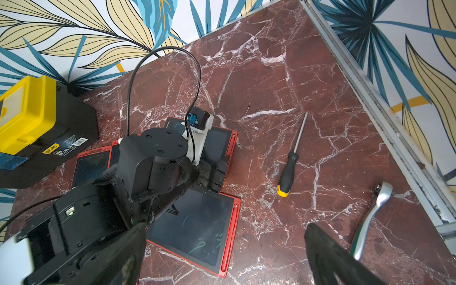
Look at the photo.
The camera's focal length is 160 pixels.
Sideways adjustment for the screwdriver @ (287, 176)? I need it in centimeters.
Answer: 12.4 cm right
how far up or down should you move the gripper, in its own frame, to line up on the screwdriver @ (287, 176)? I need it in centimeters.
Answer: 11.5 cm down
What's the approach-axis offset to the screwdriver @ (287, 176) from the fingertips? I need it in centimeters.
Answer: Approx. 19.3 cm
